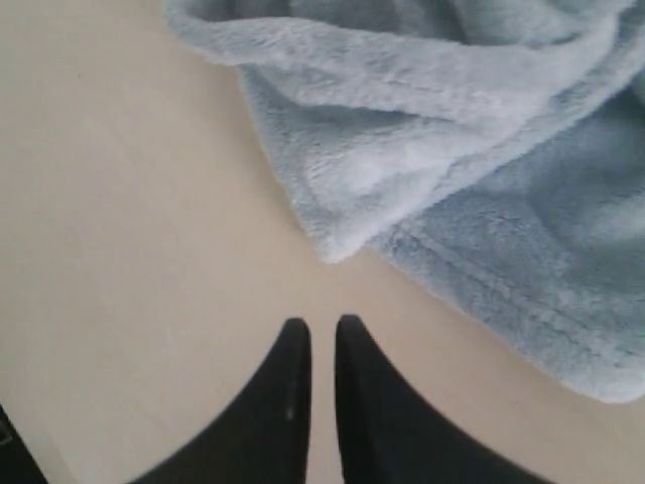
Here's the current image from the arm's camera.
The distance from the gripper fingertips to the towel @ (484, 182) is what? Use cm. The gap from the gripper tips to the towel @ (484, 182) is around 13.1 cm.
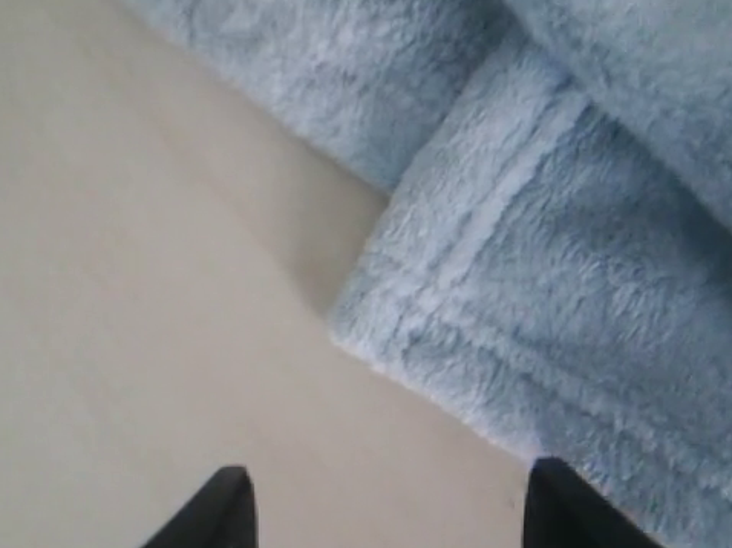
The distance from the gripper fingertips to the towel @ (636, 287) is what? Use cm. The gap from the gripper tips to the towel @ (636, 287) is around 6.9 cm.
